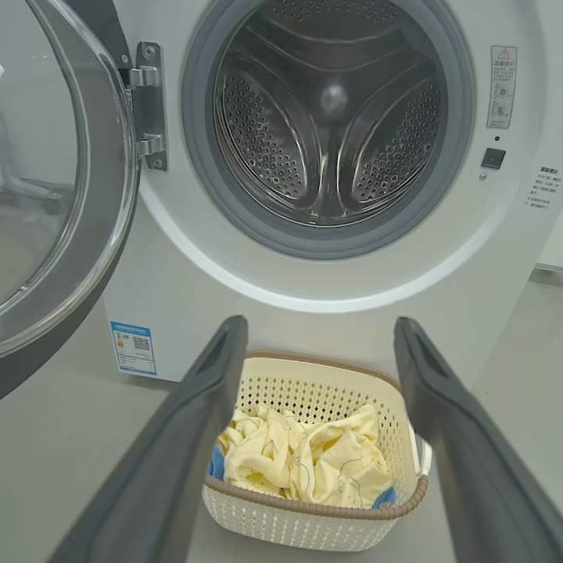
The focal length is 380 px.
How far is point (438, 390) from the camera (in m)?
0.08
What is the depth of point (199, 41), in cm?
40.5
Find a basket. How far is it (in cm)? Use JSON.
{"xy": [320, 388], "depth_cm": 61.2}
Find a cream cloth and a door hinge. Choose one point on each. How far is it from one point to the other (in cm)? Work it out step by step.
Cream cloth: at (292, 460), depth ≈ 53.1 cm
Door hinge: at (143, 77), depth ≈ 40.8 cm
Difference across the image ≈ 49.8 cm
Depth difference = 53.1 - 40.8 = 12.3 cm
Distance = √(difference across the image² + depth difference²) = √(49.8² + 12.3²) = 51.3 cm
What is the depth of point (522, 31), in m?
0.37
